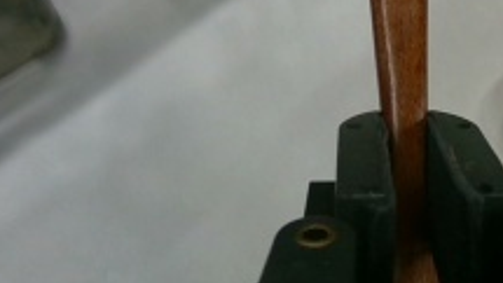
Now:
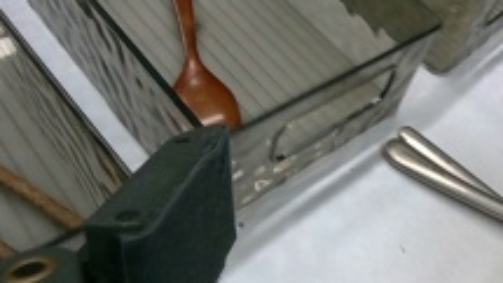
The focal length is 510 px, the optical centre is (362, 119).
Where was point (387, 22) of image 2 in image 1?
out of view
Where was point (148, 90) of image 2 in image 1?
out of view
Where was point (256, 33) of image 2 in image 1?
out of view
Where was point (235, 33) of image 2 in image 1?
out of view
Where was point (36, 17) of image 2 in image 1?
out of view
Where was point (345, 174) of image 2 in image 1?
out of view
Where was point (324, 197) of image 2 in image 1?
out of view
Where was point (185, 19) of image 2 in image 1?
out of view
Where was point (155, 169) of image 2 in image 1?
on the gripper
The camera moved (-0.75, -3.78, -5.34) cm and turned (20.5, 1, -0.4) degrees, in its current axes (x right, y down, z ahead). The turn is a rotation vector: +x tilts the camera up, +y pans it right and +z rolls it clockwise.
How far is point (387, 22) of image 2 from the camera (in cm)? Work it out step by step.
Match in image 1: out of view, so can't triangulate
Depth by eye ≈ 31.4 cm
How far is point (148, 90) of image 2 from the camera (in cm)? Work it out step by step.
Match in image 1: out of view, so can't triangulate
Depth by eye ≈ 22.6 cm
